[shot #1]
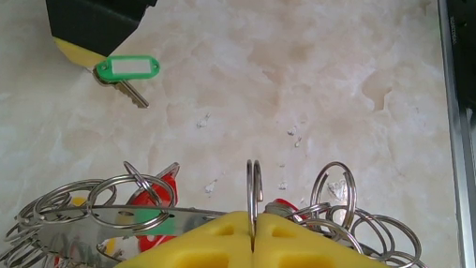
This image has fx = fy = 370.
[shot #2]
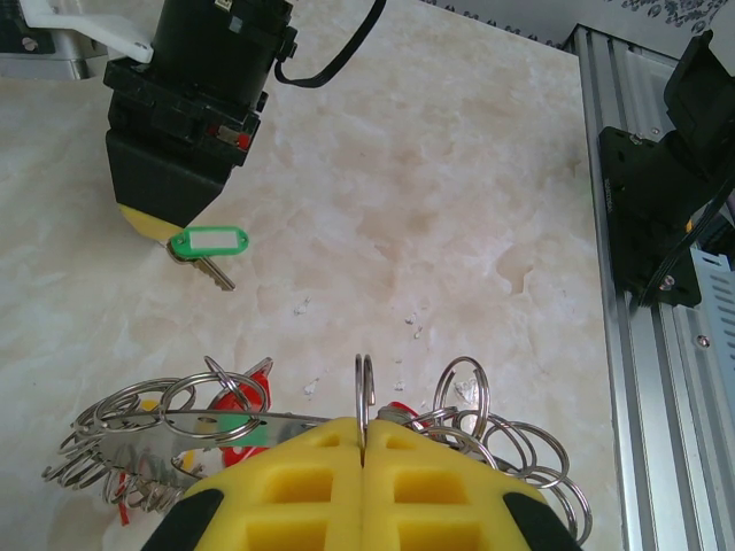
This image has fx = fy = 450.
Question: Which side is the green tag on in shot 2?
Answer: Left.

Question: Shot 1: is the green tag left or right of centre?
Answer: Left.

